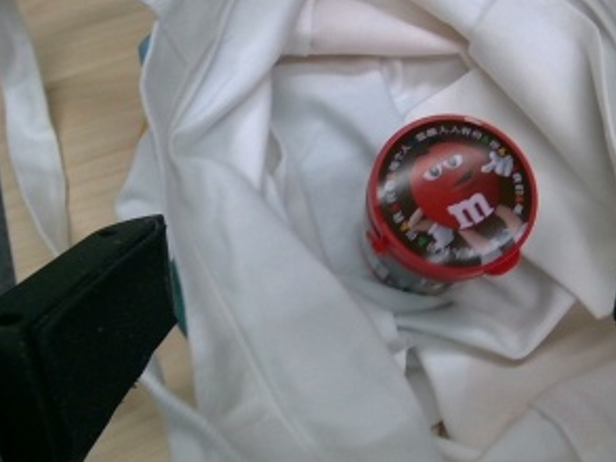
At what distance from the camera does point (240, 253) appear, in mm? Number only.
186
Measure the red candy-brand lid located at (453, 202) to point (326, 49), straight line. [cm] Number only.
13.9
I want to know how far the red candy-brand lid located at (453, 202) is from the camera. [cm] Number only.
16.3
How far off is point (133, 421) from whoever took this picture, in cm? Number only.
23.2
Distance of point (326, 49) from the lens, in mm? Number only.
258
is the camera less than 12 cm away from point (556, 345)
No.
